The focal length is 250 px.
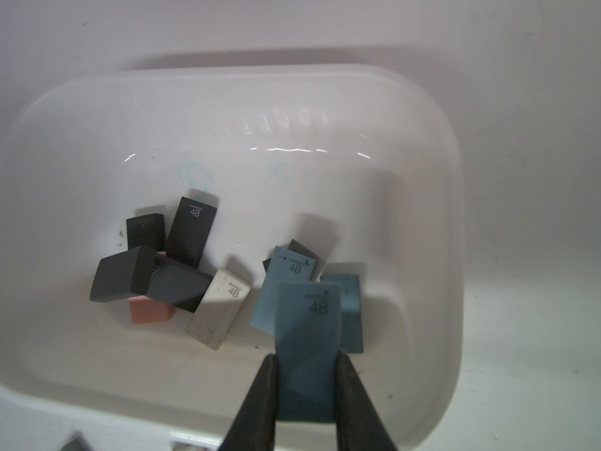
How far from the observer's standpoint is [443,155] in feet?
0.365

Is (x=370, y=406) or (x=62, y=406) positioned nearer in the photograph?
(x=370, y=406)

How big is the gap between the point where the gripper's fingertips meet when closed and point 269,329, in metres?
0.052

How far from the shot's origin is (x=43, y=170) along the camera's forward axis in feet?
0.527

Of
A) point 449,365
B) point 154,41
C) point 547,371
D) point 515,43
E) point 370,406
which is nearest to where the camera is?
point 370,406

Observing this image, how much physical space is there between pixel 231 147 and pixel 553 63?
230 millimetres

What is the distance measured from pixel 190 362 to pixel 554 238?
242mm

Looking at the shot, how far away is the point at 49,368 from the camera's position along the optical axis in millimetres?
142

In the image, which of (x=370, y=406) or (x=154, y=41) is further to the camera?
(x=154, y=41)

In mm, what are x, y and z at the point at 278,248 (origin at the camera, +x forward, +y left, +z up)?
(148, 13, -13)

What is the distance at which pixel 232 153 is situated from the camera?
19.0cm

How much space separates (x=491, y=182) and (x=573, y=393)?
123 millimetres

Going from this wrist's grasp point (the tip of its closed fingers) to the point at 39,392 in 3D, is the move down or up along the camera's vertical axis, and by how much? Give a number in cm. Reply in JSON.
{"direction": "down", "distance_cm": 2.6}

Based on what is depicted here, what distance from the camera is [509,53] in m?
0.174

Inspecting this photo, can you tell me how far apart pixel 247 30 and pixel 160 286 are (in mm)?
197

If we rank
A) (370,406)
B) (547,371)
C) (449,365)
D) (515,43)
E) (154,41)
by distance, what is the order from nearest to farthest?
1. (370,406)
2. (449,365)
3. (547,371)
4. (515,43)
5. (154,41)

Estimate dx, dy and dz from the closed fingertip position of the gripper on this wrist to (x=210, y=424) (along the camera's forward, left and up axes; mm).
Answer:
(17, 42, -32)

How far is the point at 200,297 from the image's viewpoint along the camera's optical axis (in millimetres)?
172

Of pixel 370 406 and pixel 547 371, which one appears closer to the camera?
pixel 370 406

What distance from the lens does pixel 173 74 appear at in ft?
0.450

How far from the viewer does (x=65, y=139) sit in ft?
0.541

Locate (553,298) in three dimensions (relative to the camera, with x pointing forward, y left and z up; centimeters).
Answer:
(15.2, -15.4, -4.1)

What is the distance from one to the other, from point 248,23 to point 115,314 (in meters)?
0.239

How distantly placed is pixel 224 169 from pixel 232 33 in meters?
0.112

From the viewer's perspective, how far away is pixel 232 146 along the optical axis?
188 millimetres

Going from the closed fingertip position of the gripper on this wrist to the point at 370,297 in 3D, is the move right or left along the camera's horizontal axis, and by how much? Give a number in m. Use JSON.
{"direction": "right", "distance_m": 0.043}

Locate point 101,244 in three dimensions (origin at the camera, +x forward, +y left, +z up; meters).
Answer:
(0.197, 0.153, -0.013)
